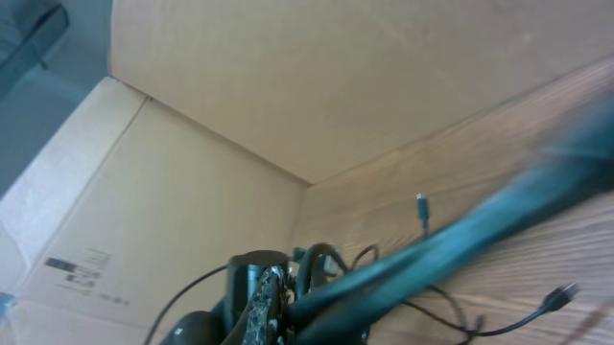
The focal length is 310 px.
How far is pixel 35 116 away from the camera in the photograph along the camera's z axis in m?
2.455

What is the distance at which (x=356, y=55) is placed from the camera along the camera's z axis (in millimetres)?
614

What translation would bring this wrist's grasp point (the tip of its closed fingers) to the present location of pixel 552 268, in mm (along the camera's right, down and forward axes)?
(345, 102, 333)

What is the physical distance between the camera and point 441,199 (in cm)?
64.5

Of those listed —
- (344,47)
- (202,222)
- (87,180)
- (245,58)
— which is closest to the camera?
(344,47)

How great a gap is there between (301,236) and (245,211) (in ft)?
0.724

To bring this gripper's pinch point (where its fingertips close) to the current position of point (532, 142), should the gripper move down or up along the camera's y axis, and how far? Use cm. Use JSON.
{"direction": "up", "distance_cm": 8.4}

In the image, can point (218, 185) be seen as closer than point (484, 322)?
No

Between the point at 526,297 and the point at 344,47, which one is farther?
the point at 344,47

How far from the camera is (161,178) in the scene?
99.5 centimetres

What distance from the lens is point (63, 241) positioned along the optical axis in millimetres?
817

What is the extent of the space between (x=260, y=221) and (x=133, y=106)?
22.43 inches

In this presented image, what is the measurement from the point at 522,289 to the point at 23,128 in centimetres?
320.9

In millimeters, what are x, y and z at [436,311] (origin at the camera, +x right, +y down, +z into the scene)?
(233, 248, 543)

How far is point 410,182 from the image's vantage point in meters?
0.748

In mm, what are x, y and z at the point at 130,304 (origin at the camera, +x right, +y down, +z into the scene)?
(-487, 376, 867)

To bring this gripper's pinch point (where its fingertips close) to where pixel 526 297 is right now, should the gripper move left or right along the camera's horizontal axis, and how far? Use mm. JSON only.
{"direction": "right", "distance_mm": 316}

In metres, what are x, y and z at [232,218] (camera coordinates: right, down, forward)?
(-0.248, 0.168, 1.083)

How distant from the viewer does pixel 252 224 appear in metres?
1.115

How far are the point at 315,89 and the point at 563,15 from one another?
455 millimetres

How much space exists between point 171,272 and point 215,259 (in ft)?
0.454

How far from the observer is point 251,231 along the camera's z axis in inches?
43.62

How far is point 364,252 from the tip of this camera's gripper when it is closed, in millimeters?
721

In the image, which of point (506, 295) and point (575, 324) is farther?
point (506, 295)

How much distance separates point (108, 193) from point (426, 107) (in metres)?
0.893

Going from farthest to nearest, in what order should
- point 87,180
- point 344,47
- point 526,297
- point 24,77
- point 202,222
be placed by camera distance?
point 24,77 > point 202,222 > point 87,180 > point 344,47 > point 526,297

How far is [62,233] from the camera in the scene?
82.1cm
